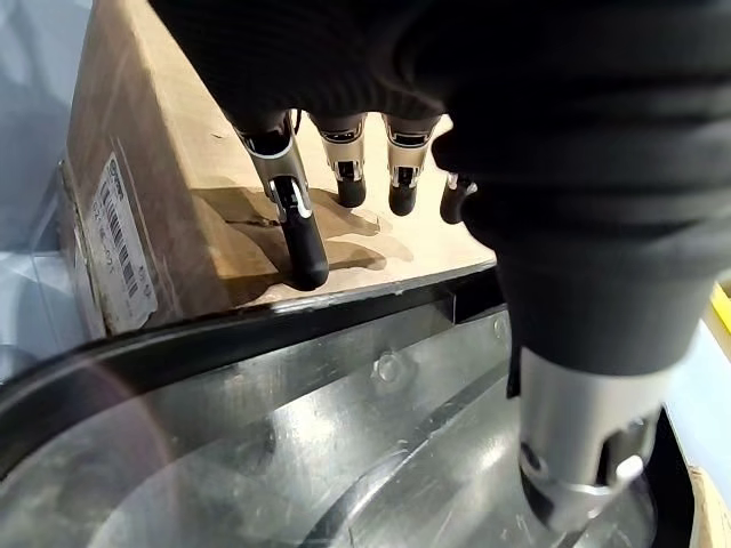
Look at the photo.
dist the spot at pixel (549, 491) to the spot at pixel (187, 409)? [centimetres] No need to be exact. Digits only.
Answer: 10
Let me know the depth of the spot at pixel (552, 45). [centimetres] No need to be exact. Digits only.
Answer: 4
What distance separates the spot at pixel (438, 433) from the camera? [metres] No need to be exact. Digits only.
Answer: 0.17
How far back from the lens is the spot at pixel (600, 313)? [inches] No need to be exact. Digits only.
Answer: 2
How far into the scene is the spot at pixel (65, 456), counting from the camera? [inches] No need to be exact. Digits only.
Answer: 3
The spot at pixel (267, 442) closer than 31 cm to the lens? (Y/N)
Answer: Y
